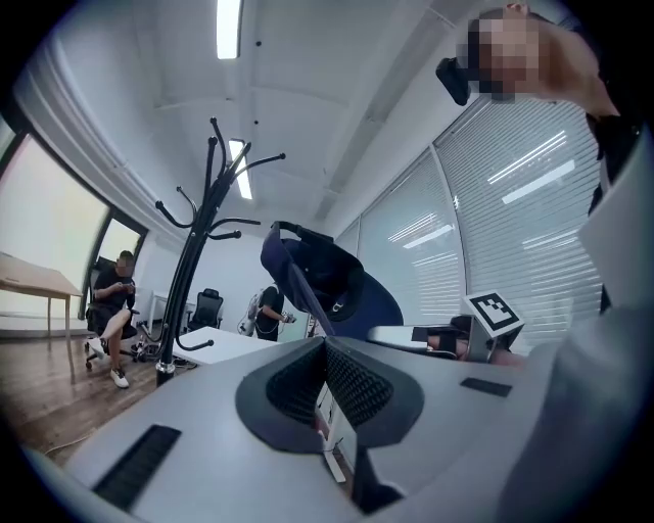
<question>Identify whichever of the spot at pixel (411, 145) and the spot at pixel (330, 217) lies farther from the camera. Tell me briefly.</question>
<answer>I'd go with the spot at pixel (330, 217).</answer>
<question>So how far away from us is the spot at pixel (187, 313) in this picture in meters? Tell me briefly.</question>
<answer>2.35 m from the camera.</answer>
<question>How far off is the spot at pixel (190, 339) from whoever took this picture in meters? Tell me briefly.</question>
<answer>Roughly 0.75 m.</answer>
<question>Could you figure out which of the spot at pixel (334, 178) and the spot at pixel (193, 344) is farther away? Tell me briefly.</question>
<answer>The spot at pixel (334, 178) is more distant.</answer>
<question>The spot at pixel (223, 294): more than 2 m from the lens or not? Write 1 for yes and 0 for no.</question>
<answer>1</answer>
